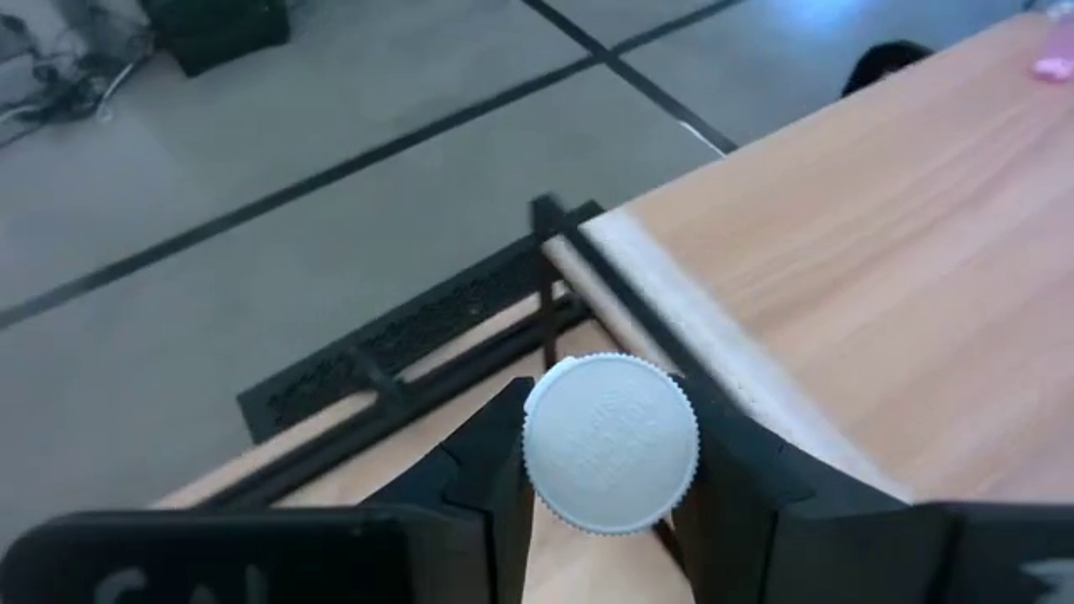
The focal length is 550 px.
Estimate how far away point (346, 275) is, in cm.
151.3
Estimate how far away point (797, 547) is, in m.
0.054
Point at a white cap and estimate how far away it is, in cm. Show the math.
Position in the image: (609, 430)
Opposite edges: (611, 354), (611, 534)
Apparent span = 534 - 354 = 180 px
Real span: about 2.7 cm
Depth = focal length * real span / apparent span = 550 * 2.7 / 180 = 8.2 cm
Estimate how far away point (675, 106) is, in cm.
185.3
